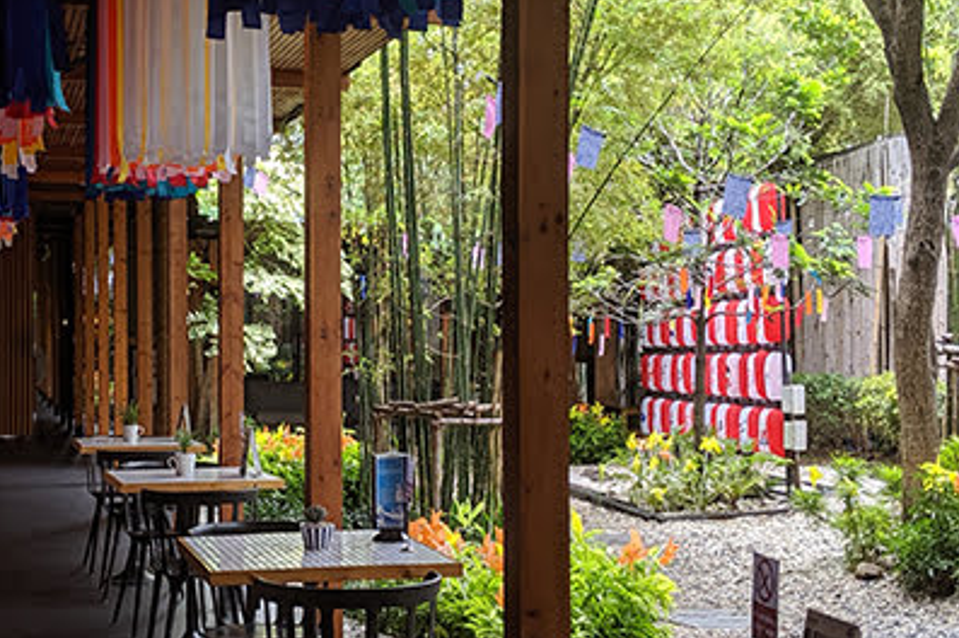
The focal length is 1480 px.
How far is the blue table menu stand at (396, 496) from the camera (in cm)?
460.5
